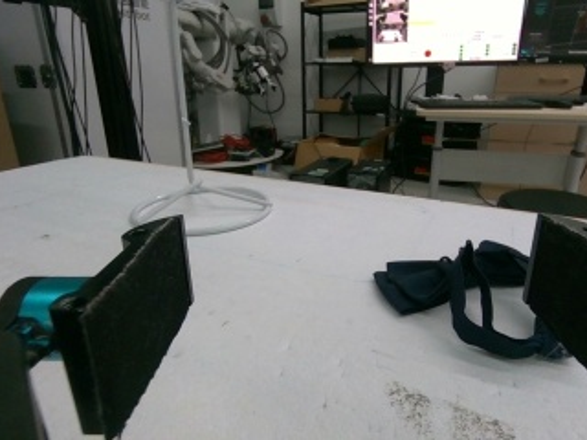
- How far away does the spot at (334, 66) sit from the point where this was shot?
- Roughly 3411mm
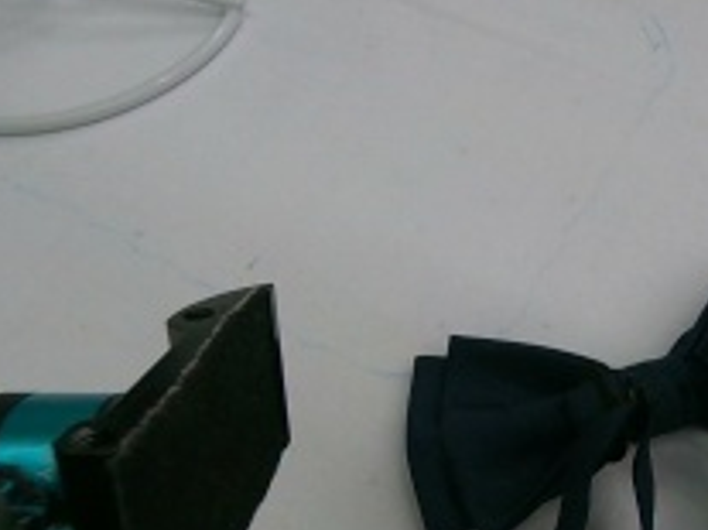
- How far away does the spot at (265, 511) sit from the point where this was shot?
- Roughly 181mm
